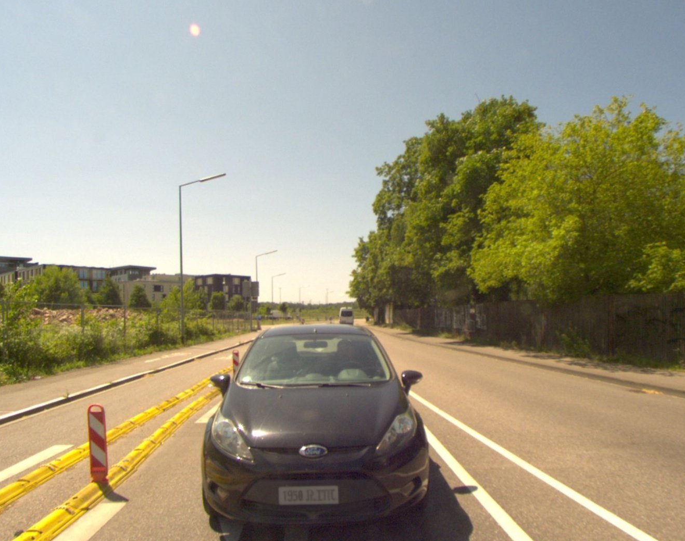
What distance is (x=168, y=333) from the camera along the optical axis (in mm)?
23007

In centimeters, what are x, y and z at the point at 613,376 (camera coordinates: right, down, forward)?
(686, 272, 1207)

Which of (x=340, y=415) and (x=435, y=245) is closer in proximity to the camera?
(x=340, y=415)

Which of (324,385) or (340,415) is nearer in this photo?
(340,415)

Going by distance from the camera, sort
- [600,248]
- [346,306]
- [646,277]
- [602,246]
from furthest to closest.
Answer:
[346,306] > [602,246] > [600,248] > [646,277]

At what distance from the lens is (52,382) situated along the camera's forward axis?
38.4ft

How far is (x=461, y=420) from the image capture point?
7.37 metres

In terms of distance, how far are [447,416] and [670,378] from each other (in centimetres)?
729

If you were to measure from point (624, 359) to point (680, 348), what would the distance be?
1.95m

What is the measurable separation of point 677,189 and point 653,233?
191 cm

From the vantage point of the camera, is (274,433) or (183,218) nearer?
(274,433)

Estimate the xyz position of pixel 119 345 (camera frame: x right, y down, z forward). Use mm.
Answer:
(-8597, 2908, 17720)

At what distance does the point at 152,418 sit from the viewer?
24.1 feet

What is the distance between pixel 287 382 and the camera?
513 cm

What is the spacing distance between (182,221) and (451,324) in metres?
17.2

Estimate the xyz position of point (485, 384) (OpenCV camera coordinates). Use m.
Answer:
(3.46, 2.80, 11.45)

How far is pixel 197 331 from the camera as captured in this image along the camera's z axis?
2818cm

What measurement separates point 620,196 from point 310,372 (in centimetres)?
1318

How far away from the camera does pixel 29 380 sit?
11378mm

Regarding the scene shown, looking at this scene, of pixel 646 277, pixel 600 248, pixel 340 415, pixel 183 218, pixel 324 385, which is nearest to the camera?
pixel 340 415

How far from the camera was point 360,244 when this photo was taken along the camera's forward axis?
214 ft

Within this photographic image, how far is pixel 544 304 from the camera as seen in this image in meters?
18.4

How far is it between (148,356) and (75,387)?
797 cm
